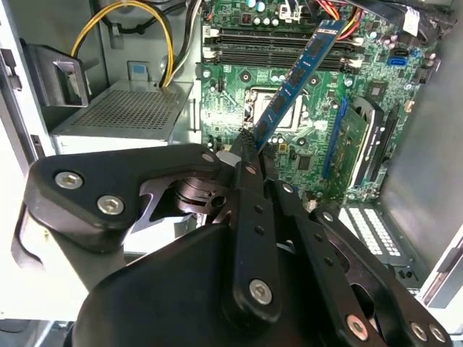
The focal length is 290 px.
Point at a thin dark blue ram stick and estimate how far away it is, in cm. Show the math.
Pixel: (327, 32)
Opposite edges: (256, 140), (335, 21)
Apparent size = √((335 − 256)² + (140 − 21)²) = 143 px
Actual size ≈ 7.3 cm
Depth = focal length × actual size / apparent size = 290 × 7.3 / 143 = 14.8 cm
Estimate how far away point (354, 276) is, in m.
0.10
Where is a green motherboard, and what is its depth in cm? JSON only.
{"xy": [249, 53], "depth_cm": 29.7}
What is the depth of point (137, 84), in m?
0.32
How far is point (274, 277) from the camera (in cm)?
6.9
